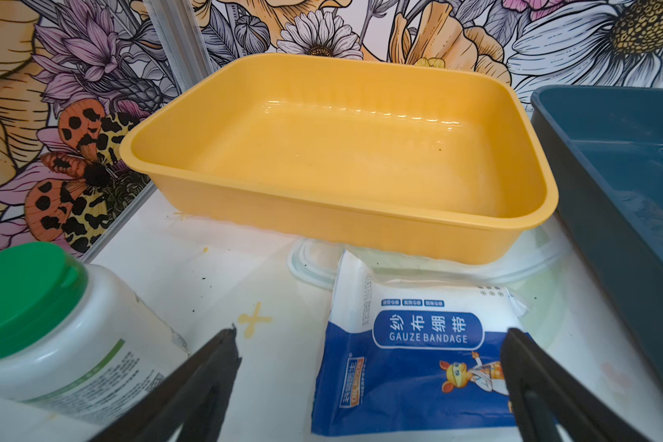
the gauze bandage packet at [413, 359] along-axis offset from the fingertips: 3.3 centimetres
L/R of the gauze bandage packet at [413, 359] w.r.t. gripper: right
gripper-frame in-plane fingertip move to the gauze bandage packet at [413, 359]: right by 2.3 centimetres, down by 5.8 centimetres
